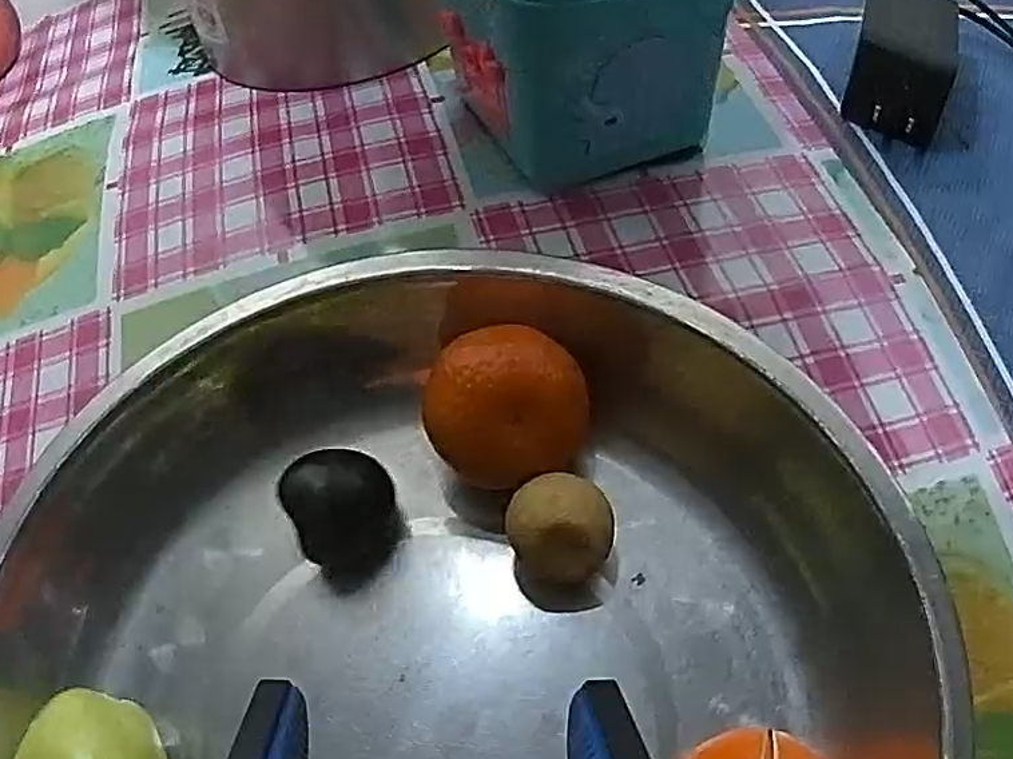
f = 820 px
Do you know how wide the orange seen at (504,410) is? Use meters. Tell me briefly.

I'd say 0.039 m.

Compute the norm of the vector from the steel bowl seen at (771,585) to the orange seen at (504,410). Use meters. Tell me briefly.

The distance is about 0.078 m.

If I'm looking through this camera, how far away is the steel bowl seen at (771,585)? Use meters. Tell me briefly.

Around 0.186 m.

